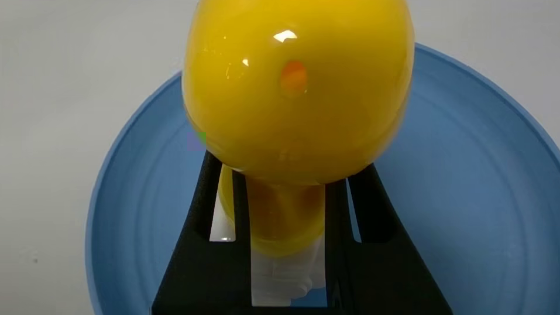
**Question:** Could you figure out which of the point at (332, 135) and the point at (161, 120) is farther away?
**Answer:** the point at (161, 120)

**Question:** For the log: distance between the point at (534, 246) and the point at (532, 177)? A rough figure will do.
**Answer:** about 31 millimeters

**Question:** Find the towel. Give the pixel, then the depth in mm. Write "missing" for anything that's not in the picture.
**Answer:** missing

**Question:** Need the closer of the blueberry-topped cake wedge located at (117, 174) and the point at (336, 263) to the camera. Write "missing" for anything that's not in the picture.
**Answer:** missing

